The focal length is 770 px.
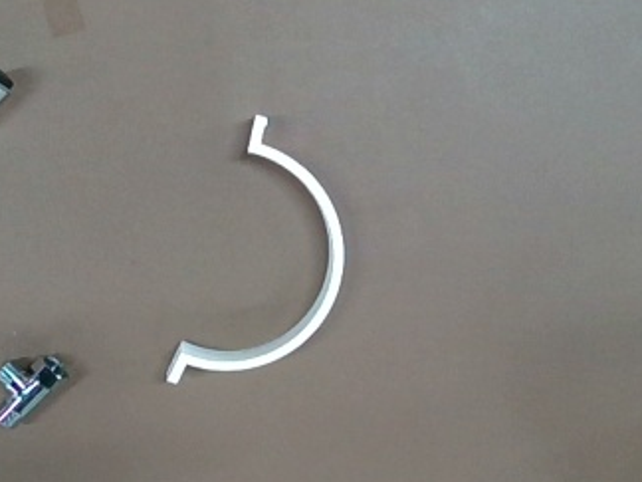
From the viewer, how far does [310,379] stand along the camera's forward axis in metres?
0.56

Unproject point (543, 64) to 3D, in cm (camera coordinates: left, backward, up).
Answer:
(-15.3, -56.5, 12.1)

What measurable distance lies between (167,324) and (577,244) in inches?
11.95

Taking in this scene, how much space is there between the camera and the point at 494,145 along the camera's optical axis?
566 millimetres

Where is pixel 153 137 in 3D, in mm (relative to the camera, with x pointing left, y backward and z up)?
(117, -531, 71)

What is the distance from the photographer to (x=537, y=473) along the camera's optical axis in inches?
23.39

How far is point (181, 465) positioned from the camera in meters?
0.56

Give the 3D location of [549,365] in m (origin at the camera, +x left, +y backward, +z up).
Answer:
(-0.169, -0.587, -0.094)

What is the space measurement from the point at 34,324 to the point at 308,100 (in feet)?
0.82

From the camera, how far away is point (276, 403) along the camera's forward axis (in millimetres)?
561

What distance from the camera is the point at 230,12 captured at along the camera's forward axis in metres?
0.53

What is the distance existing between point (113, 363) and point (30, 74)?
209 millimetres

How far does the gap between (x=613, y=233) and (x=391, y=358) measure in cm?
18.5

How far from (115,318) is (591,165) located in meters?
0.36

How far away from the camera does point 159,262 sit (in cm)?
53.9

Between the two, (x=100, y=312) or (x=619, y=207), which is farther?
(x=619, y=207)

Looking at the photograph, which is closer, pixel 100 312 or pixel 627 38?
pixel 100 312

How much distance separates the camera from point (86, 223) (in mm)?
530

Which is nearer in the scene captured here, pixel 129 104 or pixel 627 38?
pixel 129 104

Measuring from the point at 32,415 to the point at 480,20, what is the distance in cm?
42.3

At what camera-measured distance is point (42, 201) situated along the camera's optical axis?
0.52 meters
